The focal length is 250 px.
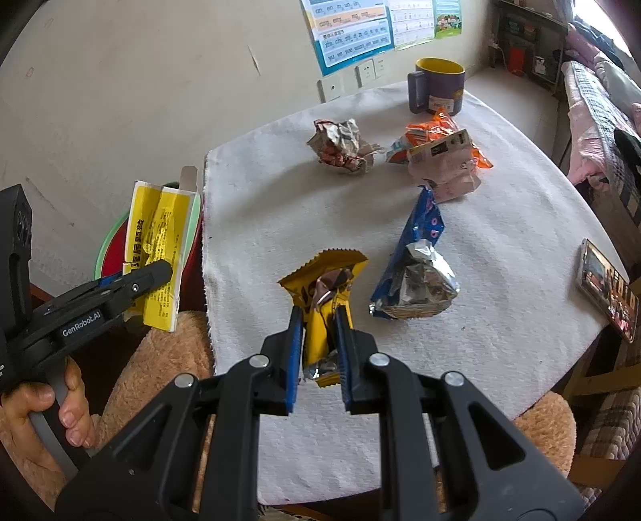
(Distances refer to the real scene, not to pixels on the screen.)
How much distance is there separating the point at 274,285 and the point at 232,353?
82 mm

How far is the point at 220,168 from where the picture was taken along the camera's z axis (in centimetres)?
37.2

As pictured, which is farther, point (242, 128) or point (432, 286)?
point (242, 128)

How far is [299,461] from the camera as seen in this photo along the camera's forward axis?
0.511 feet

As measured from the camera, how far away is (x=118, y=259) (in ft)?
1.125

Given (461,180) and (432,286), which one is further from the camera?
(461,180)

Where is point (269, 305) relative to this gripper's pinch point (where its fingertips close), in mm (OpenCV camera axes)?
(-51, 16, 107)

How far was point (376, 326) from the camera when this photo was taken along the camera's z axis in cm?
20.6

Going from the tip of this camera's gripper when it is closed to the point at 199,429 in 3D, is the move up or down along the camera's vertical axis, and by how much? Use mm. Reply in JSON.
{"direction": "down", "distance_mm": 21}

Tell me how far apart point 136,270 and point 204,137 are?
19.55 inches

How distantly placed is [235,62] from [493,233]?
0.614 meters

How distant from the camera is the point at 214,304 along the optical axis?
9.64 inches

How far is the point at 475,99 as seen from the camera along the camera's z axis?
1.107 feet

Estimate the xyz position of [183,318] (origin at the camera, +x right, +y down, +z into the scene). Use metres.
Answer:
(-0.161, 0.078, 0.250)

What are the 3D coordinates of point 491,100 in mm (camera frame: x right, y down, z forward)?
(1063, -937, 1020)

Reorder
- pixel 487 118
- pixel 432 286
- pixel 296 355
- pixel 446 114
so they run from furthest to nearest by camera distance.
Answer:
pixel 487 118
pixel 446 114
pixel 432 286
pixel 296 355

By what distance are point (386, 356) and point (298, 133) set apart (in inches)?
14.76

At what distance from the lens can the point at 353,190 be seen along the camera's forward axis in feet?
0.933

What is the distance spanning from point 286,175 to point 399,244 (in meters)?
0.187

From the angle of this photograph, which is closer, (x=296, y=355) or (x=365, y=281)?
(x=296, y=355)

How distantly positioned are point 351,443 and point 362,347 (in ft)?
0.464

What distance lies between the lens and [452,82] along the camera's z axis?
267 mm

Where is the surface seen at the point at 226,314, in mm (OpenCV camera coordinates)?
(-97, 64, 238)

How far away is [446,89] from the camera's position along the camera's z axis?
0.280 meters

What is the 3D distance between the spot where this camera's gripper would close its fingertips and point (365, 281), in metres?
0.107

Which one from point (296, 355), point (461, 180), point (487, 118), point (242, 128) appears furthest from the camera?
point (242, 128)

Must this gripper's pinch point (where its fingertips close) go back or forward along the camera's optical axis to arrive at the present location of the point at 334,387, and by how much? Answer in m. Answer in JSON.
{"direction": "forward", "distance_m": 0.057}
